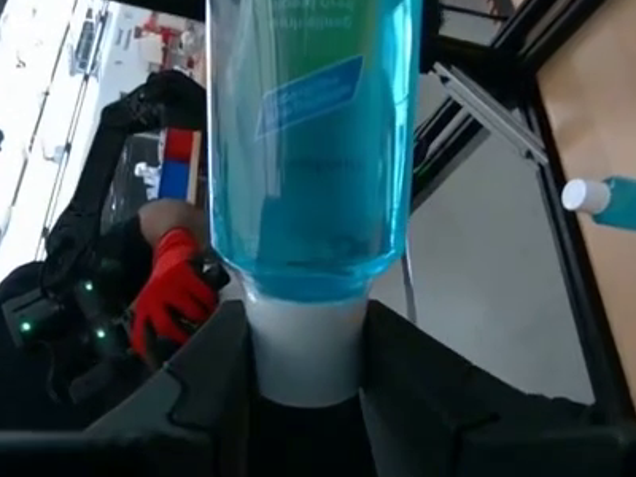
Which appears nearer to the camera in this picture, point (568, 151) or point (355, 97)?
point (355, 97)

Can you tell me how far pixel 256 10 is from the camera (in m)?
0.079

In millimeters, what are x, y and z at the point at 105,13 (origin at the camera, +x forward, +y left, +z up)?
(3531, 1522, 1617)

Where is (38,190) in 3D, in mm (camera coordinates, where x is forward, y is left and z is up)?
(3078, 1765, 308)

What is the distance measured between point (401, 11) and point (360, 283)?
0.146 ft

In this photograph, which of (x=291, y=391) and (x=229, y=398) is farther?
(x=291, y=391)

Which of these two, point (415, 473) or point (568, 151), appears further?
point (568, 151)

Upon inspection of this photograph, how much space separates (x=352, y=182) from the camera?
84mm

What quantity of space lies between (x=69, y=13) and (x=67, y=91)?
1.954ft

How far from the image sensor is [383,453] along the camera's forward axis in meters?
0.087

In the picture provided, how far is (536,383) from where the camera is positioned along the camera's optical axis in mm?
541

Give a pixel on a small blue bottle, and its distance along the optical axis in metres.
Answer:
(635, 204), 0.388 metres

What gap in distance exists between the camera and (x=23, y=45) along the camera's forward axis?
3192mm

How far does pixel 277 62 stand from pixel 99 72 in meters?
3.835

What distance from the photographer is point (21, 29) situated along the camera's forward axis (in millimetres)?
3209

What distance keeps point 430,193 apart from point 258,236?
2.330ft

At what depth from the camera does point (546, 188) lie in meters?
0.543

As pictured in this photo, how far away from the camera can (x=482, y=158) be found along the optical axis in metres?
0.665
